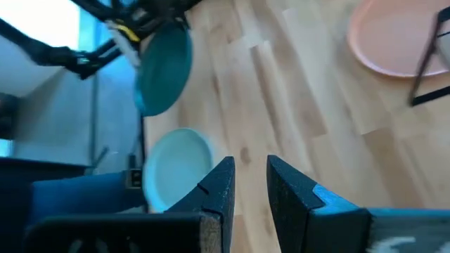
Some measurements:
1. Which direction and how far sideways to align the fingertips with the blue plate near (157, 78)? A rough figure will do.
left 17 centimetres
2. Tell me how much farther the gripper must advance to line up with the blue plate near (157, 78). A rough figure will do.
approx. 40 centimetres
